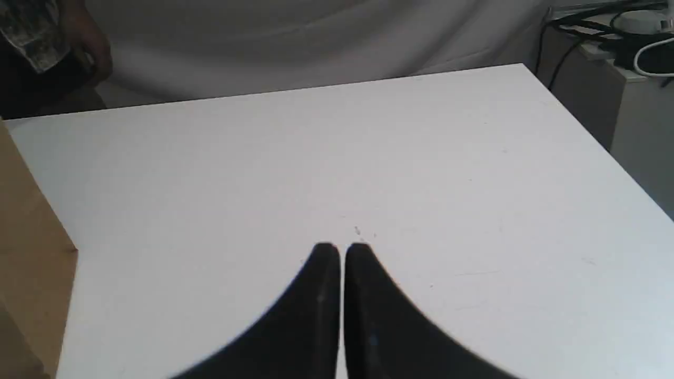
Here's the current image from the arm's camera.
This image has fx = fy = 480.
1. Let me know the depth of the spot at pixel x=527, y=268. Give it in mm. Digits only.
369
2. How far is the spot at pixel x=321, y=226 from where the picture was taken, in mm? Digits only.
438
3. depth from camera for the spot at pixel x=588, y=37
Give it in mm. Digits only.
1075
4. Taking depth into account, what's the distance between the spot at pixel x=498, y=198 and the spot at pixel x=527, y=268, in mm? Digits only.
90
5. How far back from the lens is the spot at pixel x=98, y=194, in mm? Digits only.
521
